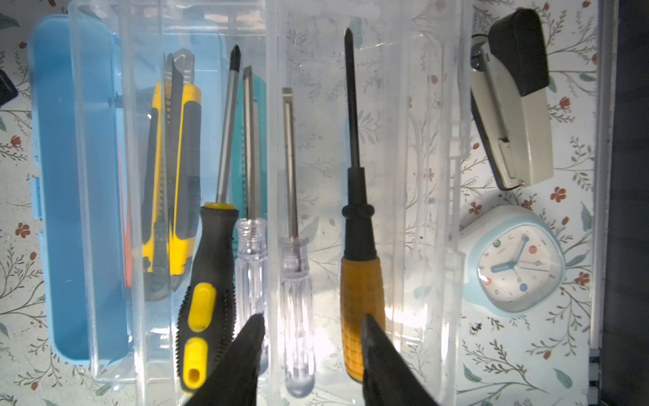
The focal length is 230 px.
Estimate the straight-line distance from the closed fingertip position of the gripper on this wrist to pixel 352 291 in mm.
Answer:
26

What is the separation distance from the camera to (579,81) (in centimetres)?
24.8

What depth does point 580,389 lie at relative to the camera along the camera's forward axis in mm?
267

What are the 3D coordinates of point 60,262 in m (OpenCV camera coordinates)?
(-0.220, 0.053, 0.198)

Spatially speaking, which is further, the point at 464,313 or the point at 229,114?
the point at 464,313

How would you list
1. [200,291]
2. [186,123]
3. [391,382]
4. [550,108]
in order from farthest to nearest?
[550,108]
[186,123]
[200,291]
[391,382]

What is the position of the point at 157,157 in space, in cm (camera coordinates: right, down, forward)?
(-10.5, -2.6, 15.4)

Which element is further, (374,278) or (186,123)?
(186,123)

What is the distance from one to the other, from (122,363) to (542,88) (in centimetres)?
40.2

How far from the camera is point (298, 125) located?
0.827 feet

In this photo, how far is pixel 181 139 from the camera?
154 millimetres

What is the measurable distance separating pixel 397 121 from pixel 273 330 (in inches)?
8.91

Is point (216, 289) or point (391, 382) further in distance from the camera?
point (216, 289)

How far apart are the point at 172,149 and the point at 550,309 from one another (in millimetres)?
412

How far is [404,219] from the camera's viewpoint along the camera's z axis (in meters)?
0.258

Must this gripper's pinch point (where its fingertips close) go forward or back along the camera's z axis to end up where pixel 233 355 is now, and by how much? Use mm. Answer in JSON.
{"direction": "back", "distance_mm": 24}

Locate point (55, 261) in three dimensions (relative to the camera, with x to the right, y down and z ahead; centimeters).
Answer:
(-22.0, 5.1, 19.4)

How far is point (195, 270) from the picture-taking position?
0.353 feet

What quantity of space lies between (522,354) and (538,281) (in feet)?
0.322

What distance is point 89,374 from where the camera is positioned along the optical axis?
0.892ft

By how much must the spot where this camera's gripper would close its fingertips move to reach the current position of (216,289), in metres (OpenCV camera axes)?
(-0.044, -0.010, 0.013)

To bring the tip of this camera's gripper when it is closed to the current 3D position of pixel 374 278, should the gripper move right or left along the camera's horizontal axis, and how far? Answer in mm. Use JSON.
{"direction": "right", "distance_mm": 30}

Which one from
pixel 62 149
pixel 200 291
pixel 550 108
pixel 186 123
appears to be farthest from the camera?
pixel 550 108

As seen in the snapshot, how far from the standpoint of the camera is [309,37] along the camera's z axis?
24.6 cm

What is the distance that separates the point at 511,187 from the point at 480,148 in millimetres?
51

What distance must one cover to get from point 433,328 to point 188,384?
262mm

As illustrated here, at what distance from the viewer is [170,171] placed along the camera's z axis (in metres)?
0.154
